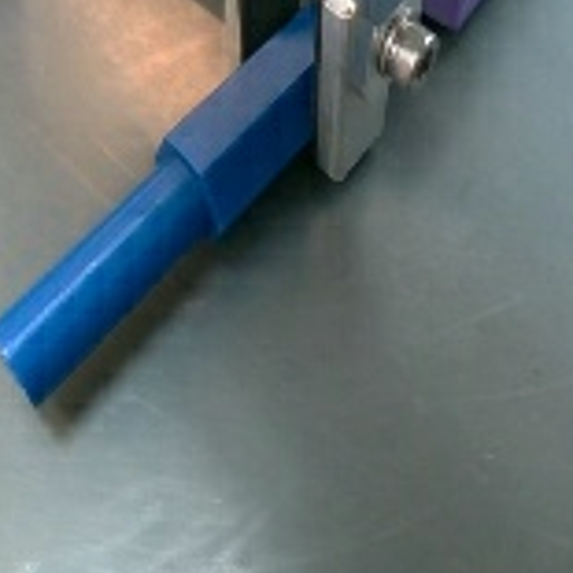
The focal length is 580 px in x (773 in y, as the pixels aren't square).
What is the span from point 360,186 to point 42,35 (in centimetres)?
10.1

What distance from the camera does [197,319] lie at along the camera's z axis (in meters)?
0.130

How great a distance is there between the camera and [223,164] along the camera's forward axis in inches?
5.06

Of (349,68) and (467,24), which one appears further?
(467,24)

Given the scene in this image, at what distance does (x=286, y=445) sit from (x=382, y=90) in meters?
0.067

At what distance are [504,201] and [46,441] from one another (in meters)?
0.115

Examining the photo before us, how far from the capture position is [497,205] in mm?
146

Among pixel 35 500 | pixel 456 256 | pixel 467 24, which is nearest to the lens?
pixel 35 500

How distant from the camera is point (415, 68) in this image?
4.76 inches

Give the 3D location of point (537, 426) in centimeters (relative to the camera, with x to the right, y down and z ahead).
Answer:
(5.2, 2.2, 12.3)

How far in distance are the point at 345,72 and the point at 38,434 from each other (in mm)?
87

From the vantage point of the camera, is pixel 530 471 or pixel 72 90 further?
pixel 72 90

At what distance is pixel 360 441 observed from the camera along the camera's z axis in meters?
0.120

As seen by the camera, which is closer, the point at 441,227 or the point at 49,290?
the point at 49,290

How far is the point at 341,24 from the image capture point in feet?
0.385

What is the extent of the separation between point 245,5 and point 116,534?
96mm

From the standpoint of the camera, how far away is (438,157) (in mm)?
152

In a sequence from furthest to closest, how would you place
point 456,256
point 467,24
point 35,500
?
point 467,24, point 456,256, point 35,500

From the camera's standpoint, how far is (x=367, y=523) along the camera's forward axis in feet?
0.374

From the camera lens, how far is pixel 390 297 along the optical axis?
13.4 cm

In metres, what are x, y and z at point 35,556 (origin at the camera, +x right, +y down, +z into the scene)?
(-0.047, 0.038, 0.109)

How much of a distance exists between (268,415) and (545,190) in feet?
0.277

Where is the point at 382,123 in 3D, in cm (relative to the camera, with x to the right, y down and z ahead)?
(2.5, -3.1, 14.6)
